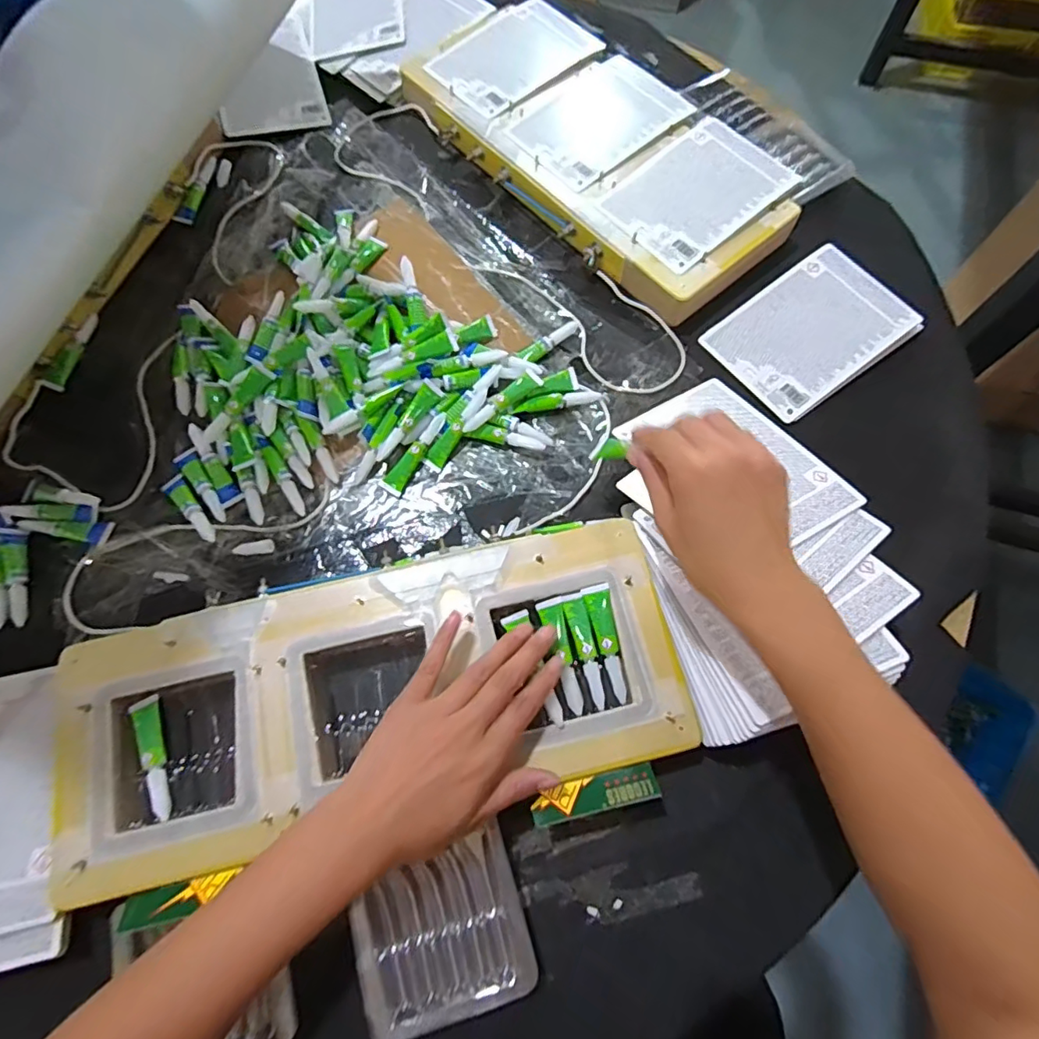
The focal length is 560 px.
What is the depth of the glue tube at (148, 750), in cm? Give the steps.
Opposite edges: (143, 698), (160, 822)
Actual span ≈ 8.5 cm
Span in pixels = √((160 − 143)² + (822 − 698)²) = 125 px
Depth = focal length × actual span / span in pixels = 560 × 8.5 / 125 = 38.1 cm
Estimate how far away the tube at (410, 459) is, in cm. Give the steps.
Opposite edges: (444, 412), (388, 491)
Actual span ≈ 8.4 cm
Span in pixels = √((444 − 388)² + (491 − 412)²) = 97 px
Depth = focal length × actual span / span in pixels = 560 × 8.4 / 97 = 48.5 cm
